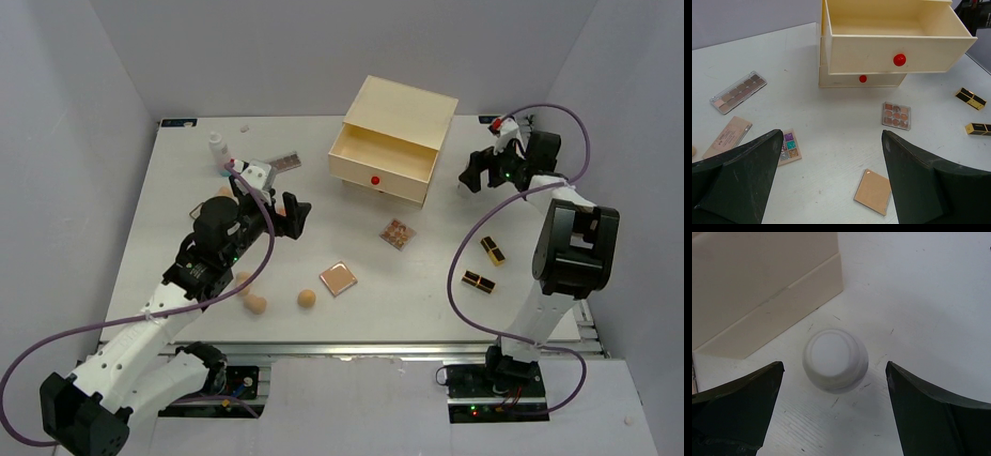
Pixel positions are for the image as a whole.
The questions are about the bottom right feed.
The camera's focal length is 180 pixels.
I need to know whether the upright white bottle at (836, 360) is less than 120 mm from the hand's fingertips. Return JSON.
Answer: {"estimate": true}
